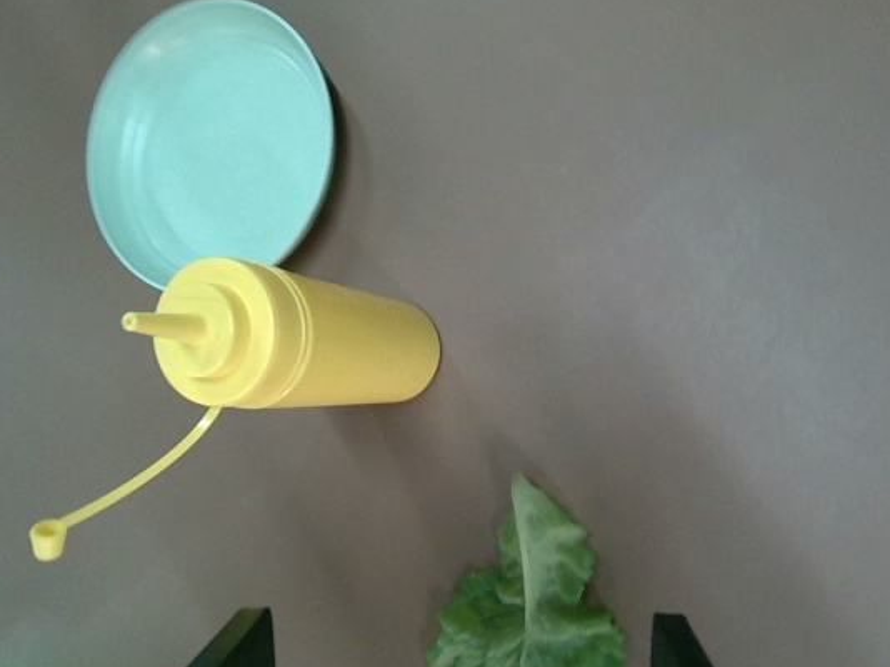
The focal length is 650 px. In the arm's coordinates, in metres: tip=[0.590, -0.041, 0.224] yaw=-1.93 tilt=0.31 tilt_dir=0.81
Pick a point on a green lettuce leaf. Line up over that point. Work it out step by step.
Green lettuce leaf: at (527, 661)
Spot straight below the gripper: (599, 495)
Offset right in the picture ~ -0.040 m
Offset up in the picture ~ -0.095 m
Picture right, in the arm's axes = (cos(yaw), sin(yaw)) = (cos(-1.93), sin(-1.93)) = (-0.352, -0.936)
Picture up, in the arm's axes = (-sin(yaw), cos(yaw)) = (0.936, -0.352)
Move = offset right * picture right + offset up * picture up = -0.040 * (-0.352, -0.936) + (-0.095) * (0.936, -0.352) = (-0.075, 0.071) m
Goal = tip + move = (0.590, -0.041) + (-0.075, 0.071) = (0.515, 0.030) m
Length of the move = sqrt((-0.075)**2 + 0.071**2) = 0.103 m
Lined up already (within 0.02 m)? 0.103 >= 0.02, so no
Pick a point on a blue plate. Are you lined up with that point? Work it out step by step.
Blue plate: at (212, 130)
Spot straight below the gripper: (599, 495)
Offset right in the picture ~ -0.264 m
Offset up in the picture ~ 0.247 m
Picture right, in the arm's axes = (cos(yaw), sin(yaw)) = (cos(-1.93), sin(-1.93)) = (-0.352, -0.936)
Picture up, in the arm's axes = (-sin(yaw), cos(yaw)) = (0.936, -0.352)
Move = offset right * picture right + offset up * picture up = -0.264 * (-0.352, -0.936) + 0.247 * (0.936, -0.352) = (0.324, 0.160) m
Goal = tip + move = (0.590, -0.041) + (0.324, 0.160) = (0.914, 0.119) m
Length of the move = sqrt(0.324**2 + 0.160**2) = 0.361 m
Lined up (within 0.02 m)? 0.361 >= 0.02, so no
